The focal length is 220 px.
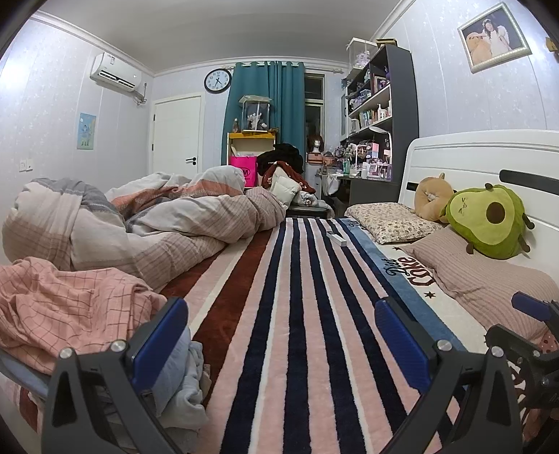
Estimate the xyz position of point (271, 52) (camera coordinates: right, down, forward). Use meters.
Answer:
(-0.124, -2.497, 2.457)

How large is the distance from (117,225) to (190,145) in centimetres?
296.6

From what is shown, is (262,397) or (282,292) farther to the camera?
(282,292)

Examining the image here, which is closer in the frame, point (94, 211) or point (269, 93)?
point (94, 211)

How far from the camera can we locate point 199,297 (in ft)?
1.637

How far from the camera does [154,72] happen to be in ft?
8.313

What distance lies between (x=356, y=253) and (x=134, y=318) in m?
0.817

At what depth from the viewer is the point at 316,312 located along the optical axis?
47.0cm

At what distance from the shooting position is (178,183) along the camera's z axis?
782 mm

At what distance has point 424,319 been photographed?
40.6 centimetres

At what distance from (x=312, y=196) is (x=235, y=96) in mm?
1902

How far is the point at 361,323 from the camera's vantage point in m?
0.422

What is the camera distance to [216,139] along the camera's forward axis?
2.948m

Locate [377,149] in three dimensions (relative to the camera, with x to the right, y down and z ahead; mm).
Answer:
(1011, -805, 2034)

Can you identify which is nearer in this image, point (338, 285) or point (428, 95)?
point (338, 285)

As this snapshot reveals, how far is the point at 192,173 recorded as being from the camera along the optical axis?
3.060 m

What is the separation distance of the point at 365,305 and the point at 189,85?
3625 mm
